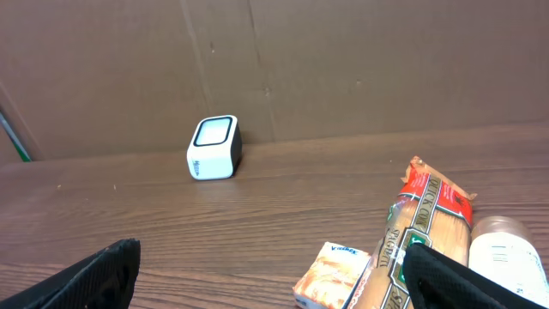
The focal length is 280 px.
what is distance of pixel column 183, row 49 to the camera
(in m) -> About 0.615 metres
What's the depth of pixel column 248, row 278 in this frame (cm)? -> About 31.6 centimetres
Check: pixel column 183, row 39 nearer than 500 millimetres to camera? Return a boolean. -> False
